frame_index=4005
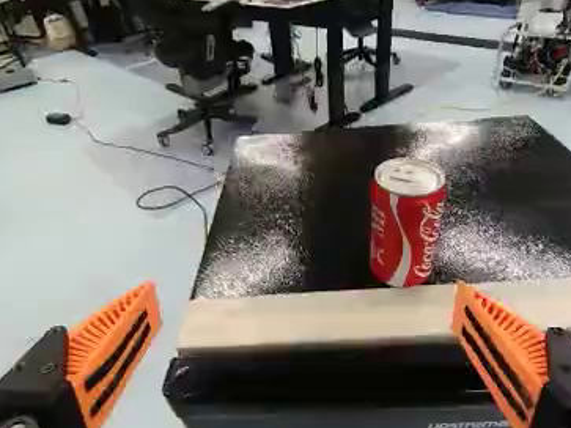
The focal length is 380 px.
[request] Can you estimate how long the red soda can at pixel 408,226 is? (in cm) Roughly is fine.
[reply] Around 11 centimetres
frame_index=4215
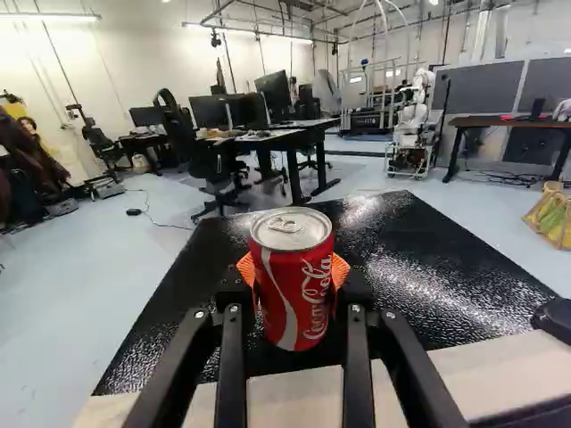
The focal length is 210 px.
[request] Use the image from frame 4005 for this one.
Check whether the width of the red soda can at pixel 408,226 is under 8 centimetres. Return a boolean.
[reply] True
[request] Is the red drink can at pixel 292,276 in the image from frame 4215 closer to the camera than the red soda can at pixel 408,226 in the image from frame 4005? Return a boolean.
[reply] True
